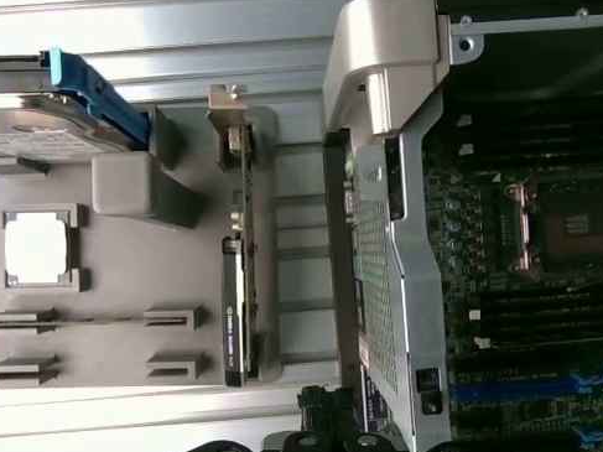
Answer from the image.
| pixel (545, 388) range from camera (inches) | 13.7 |
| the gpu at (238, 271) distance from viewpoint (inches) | 11.3 |
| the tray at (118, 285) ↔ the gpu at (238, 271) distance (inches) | 4.9 |
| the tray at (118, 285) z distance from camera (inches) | 14.2 |
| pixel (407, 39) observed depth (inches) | 8.1 |
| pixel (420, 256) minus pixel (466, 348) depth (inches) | -5.4 |
